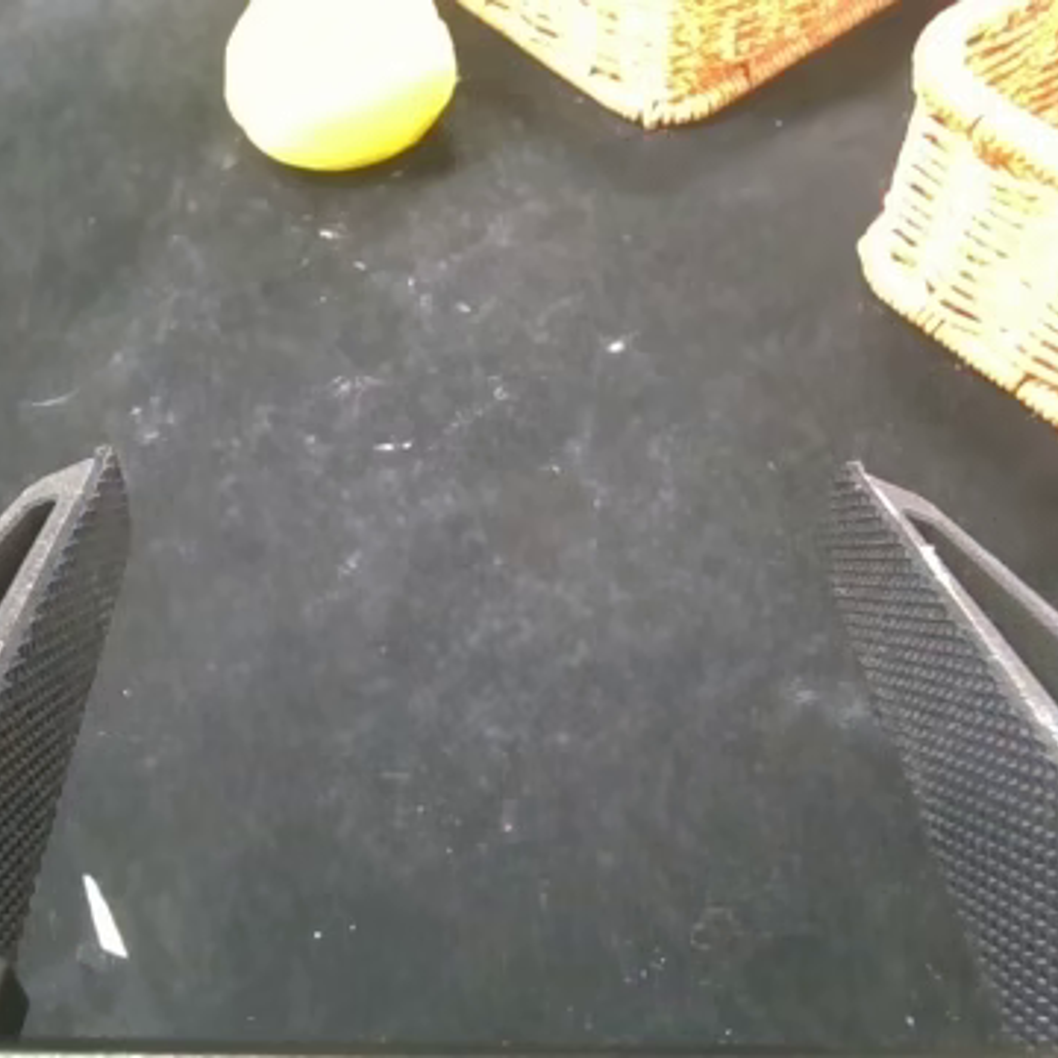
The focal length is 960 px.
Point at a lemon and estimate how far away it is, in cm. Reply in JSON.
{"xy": [342, 77], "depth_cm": 32.5}
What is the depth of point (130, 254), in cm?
35.8
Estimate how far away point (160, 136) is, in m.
0.39
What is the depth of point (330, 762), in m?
0.24
